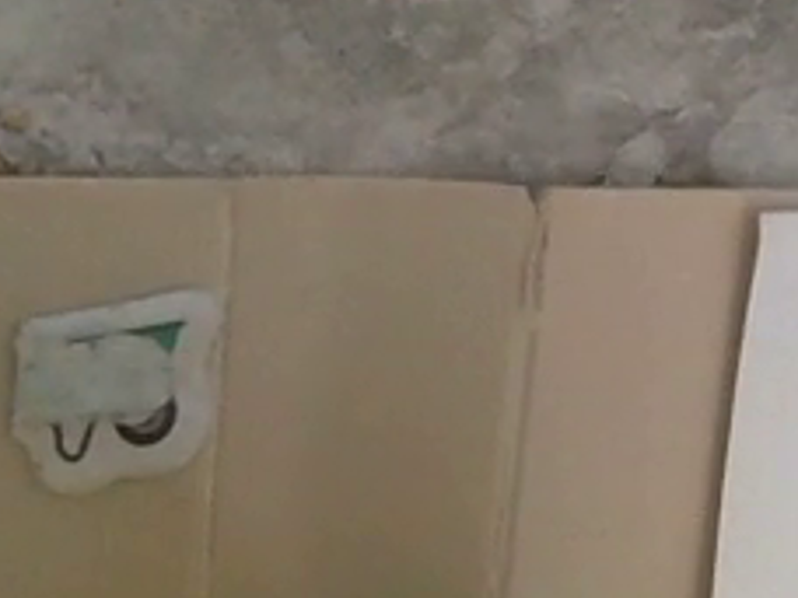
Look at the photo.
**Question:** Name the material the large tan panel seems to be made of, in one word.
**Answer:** Cardboard

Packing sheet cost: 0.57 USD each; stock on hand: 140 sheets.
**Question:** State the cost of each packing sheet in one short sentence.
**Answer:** Each packing sheet costs 0.57 USD.

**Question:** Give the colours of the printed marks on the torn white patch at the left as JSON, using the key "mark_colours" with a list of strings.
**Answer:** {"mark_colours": ["green", "black"]}

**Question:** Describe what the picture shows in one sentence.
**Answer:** A creased tan cardboard sheet lies against a rough, mottled grey surface, with a torn white label bearing green and black marks on the left and a plain white edge on the right.

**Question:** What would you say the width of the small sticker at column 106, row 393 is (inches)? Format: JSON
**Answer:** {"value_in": 0.5}

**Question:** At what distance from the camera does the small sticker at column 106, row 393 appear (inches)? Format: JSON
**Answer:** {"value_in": 3.3}

